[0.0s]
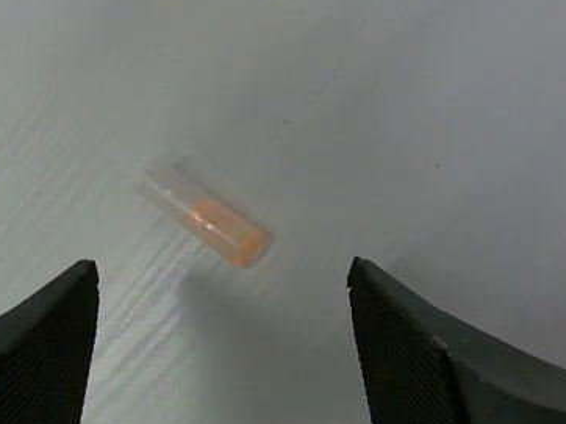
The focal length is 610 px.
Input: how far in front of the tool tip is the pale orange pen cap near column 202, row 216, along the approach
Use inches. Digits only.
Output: 1.3
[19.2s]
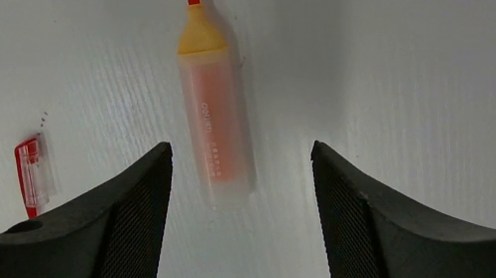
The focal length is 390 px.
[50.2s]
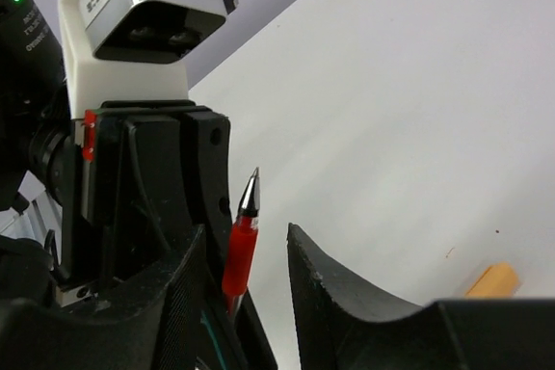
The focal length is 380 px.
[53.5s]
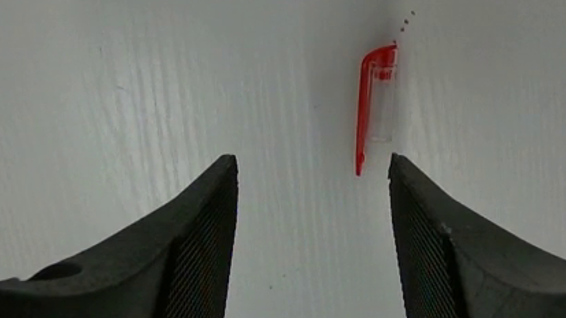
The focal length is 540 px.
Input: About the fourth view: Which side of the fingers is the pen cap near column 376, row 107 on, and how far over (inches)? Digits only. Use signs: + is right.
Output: 1.0
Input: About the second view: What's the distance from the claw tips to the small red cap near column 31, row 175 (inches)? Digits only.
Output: 4.9
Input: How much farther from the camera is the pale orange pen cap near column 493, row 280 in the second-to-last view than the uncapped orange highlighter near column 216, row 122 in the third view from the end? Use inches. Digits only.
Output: 4.4
